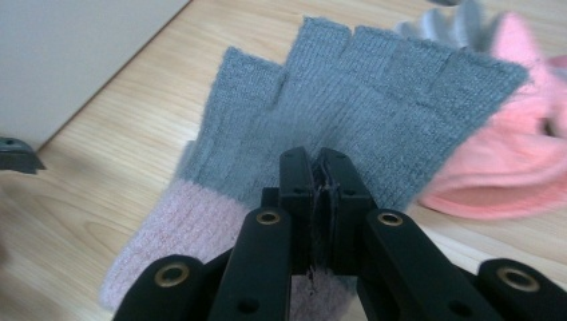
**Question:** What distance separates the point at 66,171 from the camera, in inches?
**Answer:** 9.0

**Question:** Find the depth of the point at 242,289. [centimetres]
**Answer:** 5.0

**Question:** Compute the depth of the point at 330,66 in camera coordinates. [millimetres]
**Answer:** 126

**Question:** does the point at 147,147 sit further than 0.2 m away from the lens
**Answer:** yes

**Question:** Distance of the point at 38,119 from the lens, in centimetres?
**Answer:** 22.7

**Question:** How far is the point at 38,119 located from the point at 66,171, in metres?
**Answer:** 0.046

